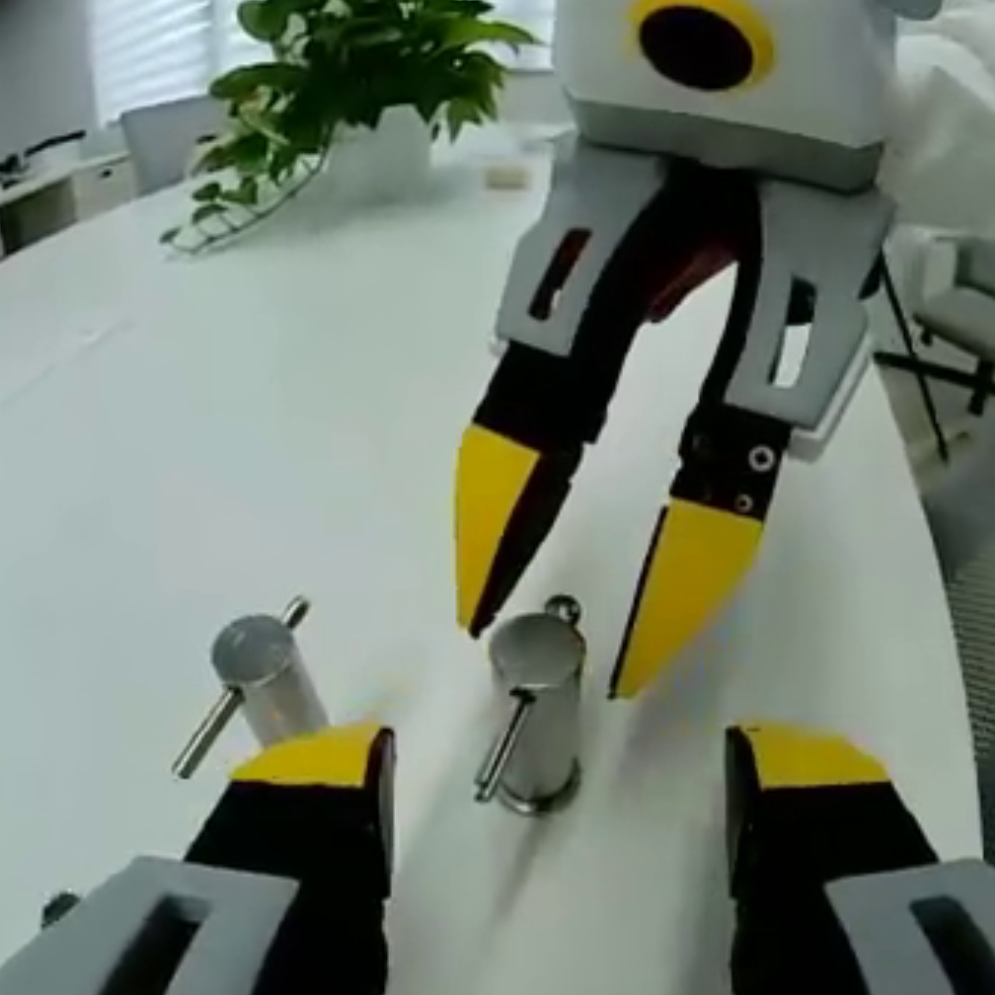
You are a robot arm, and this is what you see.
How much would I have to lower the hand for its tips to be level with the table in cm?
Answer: 5.4 cm.
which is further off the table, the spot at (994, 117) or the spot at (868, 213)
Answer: The spot at (994, 117).
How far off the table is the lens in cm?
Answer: 16.9 cm.
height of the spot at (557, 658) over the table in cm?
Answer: 6.4 cm.
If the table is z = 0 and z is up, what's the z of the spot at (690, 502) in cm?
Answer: 8.7 cm.
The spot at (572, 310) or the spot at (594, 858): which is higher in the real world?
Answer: The spot at (572, 310).
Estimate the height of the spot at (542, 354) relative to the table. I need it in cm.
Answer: 10.4 cm.
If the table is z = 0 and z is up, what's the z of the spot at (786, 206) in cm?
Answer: 14.3 cm.
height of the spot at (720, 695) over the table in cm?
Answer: 0.0 cm.
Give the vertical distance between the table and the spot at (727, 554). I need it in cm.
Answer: 8.0 cm.
